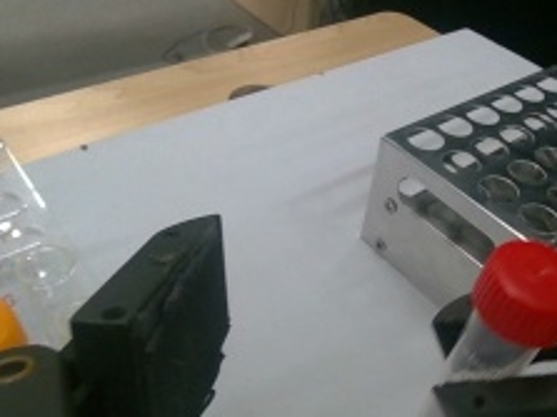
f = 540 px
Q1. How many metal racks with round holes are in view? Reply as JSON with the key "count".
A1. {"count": 1}

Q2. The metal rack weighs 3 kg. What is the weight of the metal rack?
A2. The metal rack weighs 3 kg.

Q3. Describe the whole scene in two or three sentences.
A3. A dark gripper reaches over a white surface lying on a light wooden table, with a red-capped clear tube at its right jaw. A shiny metal rack with rows of round holes stands on the right. Part of a clear plastic object and something orange show at the left edge.

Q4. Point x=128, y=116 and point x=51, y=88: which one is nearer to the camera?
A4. point x=128, y=116

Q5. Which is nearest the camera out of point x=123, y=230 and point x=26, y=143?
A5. point x=123, y=230

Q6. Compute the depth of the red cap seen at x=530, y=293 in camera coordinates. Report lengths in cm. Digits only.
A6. 9.7

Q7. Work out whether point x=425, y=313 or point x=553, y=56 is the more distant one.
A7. point x=553, y=56

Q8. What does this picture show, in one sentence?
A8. It shows a gripper with a capped tube at one of its jaws, above a white-covered table with a metal tube rack on it.

